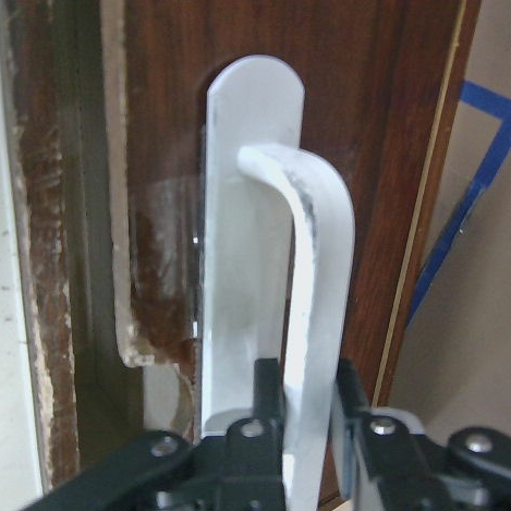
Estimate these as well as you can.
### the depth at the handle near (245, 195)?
approximately 13.0 centimeters

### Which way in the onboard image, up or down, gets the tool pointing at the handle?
up

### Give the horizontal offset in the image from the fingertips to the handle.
left: 1.7 centimeters

